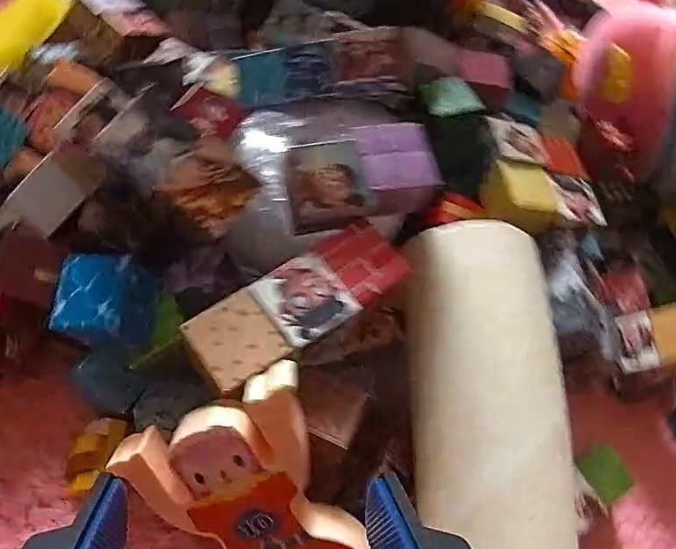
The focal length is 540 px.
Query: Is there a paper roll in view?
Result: yes
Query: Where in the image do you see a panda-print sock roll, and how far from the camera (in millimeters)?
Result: panda-print sock roll not found
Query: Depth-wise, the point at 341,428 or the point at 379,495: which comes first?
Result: the point at 379,495
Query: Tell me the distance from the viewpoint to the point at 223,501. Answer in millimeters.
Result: 116 mm
